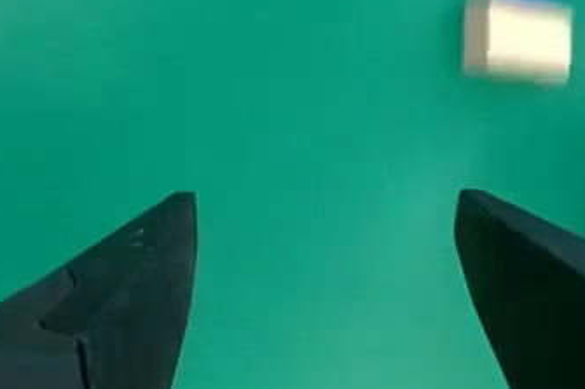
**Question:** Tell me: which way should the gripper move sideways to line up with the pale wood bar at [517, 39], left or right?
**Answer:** right

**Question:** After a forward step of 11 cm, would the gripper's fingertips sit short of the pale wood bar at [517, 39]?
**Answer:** Yep

